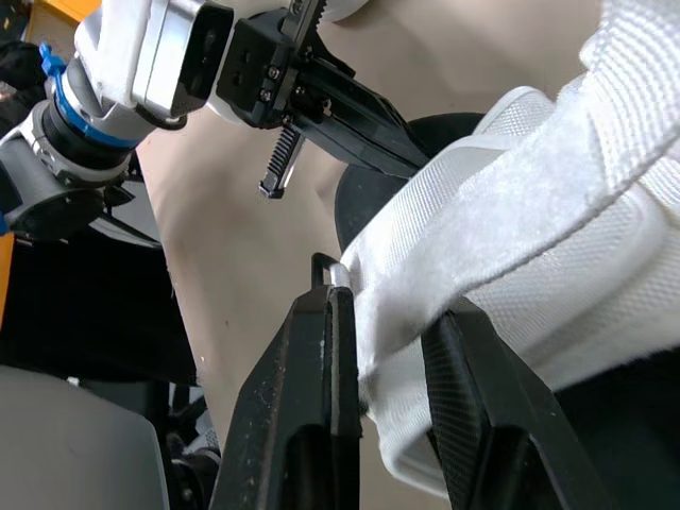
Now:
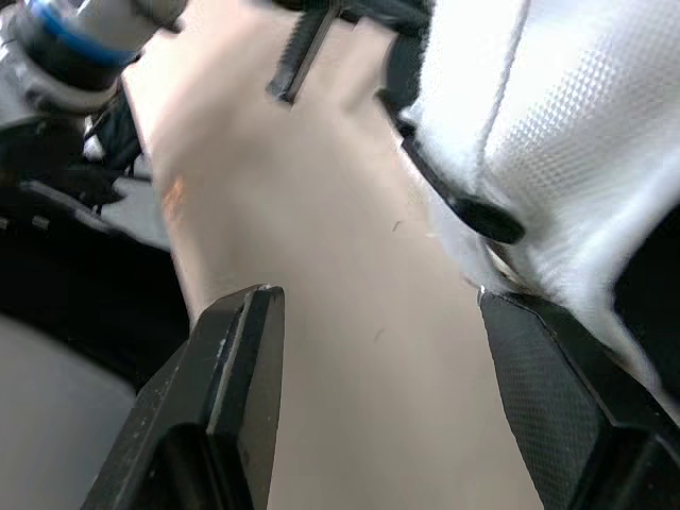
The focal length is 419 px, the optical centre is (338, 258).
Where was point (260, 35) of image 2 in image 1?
hidden
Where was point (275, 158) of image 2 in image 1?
[264, 232]
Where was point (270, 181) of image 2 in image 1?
[260, 252]
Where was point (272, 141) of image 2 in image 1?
[261, 215]
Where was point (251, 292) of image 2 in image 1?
on the gripper
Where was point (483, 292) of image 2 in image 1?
hidden
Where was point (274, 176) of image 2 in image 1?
[264, 249]
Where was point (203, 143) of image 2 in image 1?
[204, 204]
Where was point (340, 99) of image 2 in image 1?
[316, 187]
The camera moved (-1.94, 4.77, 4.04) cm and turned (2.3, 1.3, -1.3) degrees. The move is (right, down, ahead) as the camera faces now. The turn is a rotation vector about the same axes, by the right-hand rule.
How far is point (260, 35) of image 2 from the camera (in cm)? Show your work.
In image 1: hidden, so can't triangulate
Depth ≈ 28.5 cm
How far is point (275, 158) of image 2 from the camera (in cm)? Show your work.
In image 1: (264, 232)
Lens distortion: small
Corrected for the turn = (264, 232) rotated by (-2.3, -1.3, 1.3) degrees = (255, 247)
Shift in y = 247 - 158 = 89 px
Pixels from centre = 247 - 258 = -11 px
Depth = (focal length * move down - pixels from centre * move ahead) / shift = (419 * 4.77 - (-11) * 4.04) / 89 = (1998.63 - (-44.44)) / 89 = 2043.07 / 89 = 23.0 cm
